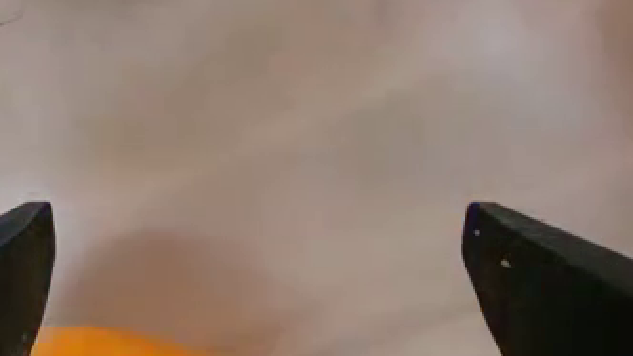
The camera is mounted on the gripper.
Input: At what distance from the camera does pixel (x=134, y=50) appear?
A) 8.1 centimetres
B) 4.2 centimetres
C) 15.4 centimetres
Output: C
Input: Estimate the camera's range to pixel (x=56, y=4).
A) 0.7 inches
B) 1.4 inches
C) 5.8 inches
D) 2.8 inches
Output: C
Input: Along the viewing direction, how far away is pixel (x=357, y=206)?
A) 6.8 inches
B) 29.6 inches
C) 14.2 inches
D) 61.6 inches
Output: A
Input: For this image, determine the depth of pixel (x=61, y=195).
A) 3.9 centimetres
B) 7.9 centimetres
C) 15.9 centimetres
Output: C
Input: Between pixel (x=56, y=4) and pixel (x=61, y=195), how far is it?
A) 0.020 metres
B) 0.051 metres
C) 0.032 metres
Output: B
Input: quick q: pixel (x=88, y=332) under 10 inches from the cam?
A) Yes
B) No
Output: A
